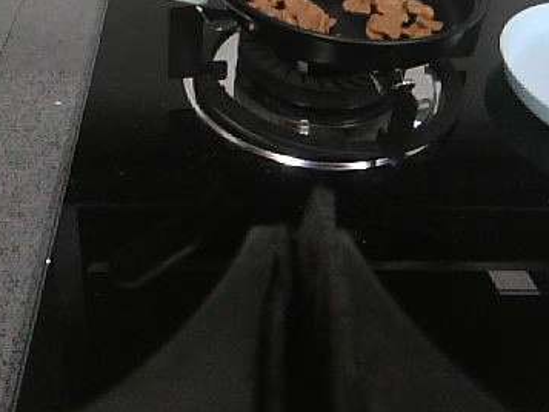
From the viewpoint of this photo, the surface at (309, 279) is 4.3 inches away.
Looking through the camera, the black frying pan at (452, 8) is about 17.5 inches away.
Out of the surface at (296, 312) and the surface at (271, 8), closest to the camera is the surface at (296, 312).
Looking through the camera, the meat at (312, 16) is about 16.8 inches away.
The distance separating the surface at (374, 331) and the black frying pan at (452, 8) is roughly 15.5 inches.
